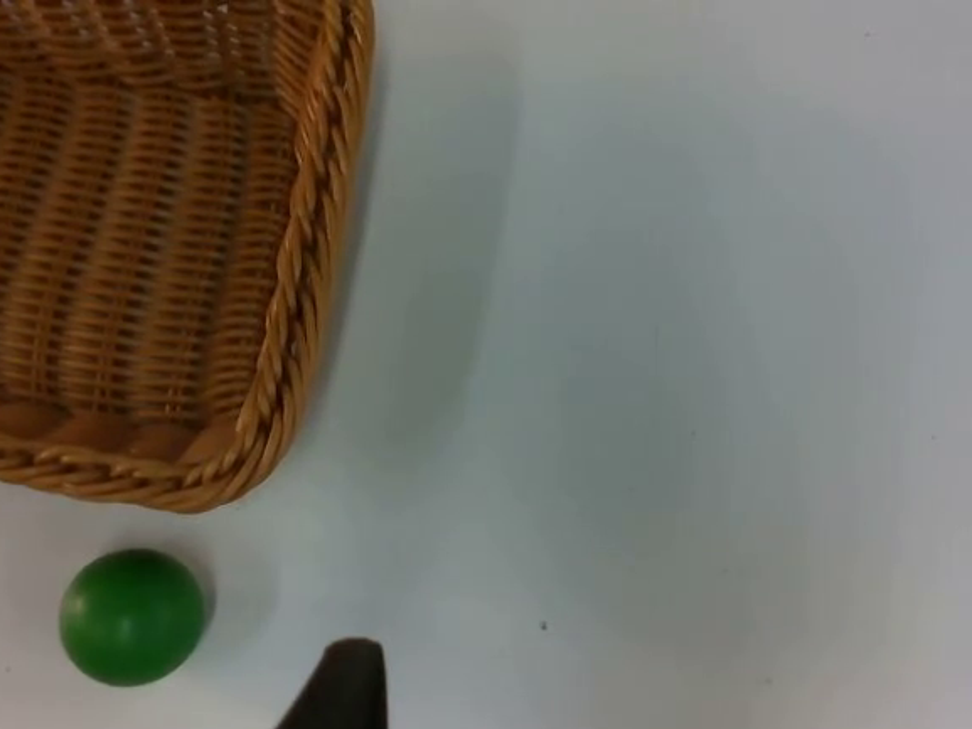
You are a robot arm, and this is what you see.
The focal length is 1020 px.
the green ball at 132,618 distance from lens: 31.9 cm
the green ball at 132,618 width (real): 4.5 cm
